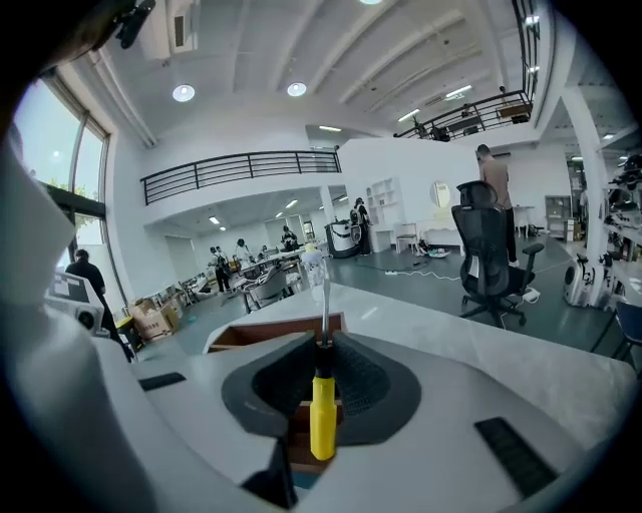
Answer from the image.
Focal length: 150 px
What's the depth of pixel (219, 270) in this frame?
approx. 3.69 meters

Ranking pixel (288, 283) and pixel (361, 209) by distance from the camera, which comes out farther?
pixel (361, 209)

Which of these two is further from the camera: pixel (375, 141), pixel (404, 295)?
pixel (375, 141)

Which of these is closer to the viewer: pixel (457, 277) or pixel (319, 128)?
pixel (457, 277)

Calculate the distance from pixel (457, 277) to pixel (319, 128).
approx. 5.81 meters

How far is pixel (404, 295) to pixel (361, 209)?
approx. 2.72 meters

